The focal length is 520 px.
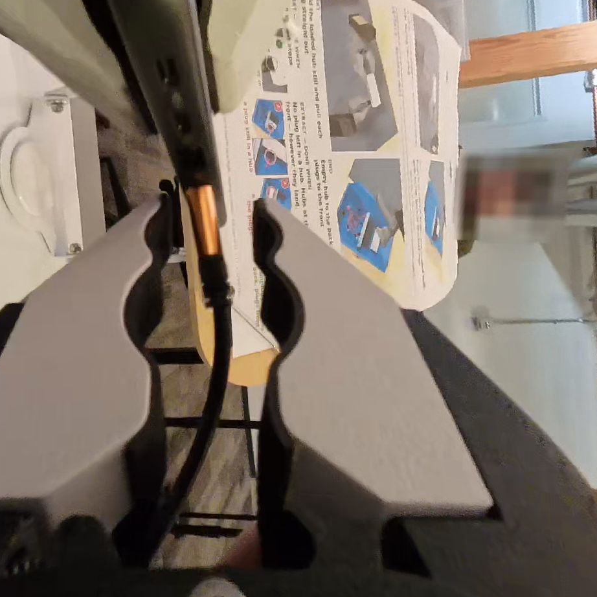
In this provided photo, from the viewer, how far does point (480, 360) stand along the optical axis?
4.671 meters

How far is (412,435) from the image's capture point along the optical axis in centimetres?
7.7

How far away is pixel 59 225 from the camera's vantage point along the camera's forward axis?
436mm

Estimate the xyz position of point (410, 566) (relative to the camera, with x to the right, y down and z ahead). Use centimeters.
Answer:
(1.1, 3.0, 6.6)

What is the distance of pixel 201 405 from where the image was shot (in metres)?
3.554

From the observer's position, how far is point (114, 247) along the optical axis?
0.341 feet

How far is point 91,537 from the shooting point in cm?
5.8

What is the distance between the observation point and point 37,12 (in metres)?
0.076

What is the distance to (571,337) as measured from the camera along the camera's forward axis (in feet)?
15.112

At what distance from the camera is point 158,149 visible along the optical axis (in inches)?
108.05
